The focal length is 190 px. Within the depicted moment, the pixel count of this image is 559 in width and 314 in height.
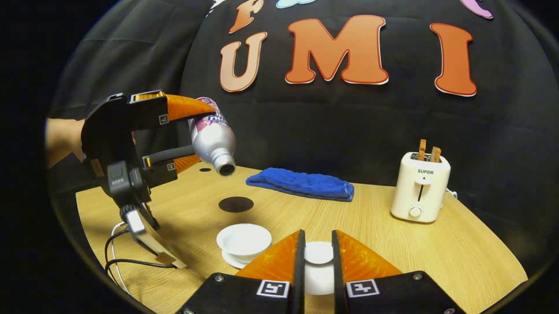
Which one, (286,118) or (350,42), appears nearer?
(350,42)

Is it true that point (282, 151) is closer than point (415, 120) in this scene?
No

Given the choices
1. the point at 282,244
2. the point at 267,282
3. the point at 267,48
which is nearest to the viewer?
the point at 267,282

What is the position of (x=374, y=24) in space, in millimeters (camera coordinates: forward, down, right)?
(387, -495, 276)

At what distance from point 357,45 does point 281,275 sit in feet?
2.139

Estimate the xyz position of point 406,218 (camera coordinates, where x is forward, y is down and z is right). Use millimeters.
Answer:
(328, 169, 285)

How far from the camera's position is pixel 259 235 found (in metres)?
0.266

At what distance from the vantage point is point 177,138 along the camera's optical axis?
3.320 ft

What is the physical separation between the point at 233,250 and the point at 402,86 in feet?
2.002

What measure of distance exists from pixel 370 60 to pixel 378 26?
15.2 cm

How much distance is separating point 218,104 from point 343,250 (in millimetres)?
930

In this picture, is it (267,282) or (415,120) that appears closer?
(267,282)

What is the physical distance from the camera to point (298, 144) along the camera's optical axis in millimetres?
691

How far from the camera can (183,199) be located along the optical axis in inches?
19.94

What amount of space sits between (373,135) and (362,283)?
55.5cm

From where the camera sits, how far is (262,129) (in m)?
0.755

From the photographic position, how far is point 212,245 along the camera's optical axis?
30.6 centimetres

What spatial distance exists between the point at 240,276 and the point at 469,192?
0.710m

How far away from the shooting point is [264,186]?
0.628 meters

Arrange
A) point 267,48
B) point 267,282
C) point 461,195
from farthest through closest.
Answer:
1. point 267,48
2. point 461,195
3. point 267,282

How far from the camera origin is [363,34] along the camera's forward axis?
424 mm

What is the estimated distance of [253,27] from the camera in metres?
0.675

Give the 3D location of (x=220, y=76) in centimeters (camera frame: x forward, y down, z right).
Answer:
(83.8, -46.1, -32.8)
